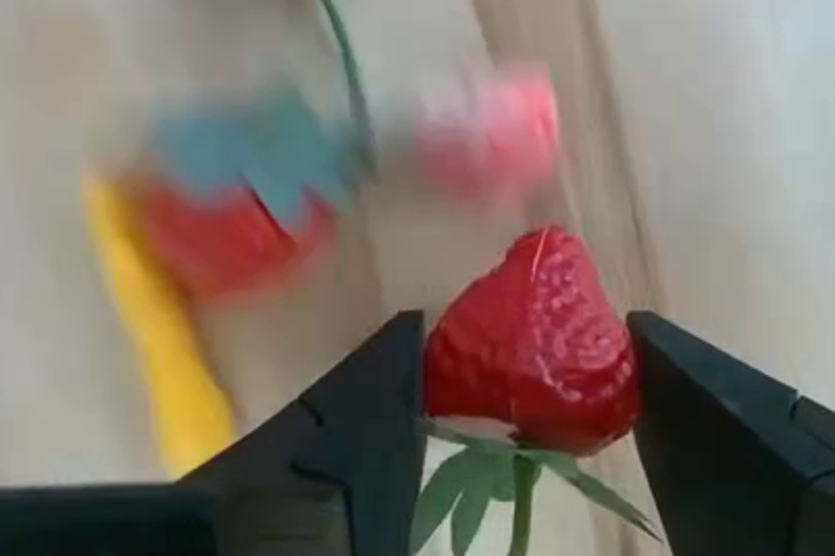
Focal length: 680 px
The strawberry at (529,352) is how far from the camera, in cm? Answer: Around 9.0 centimetres
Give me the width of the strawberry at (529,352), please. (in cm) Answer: Around 2.8 centimetres
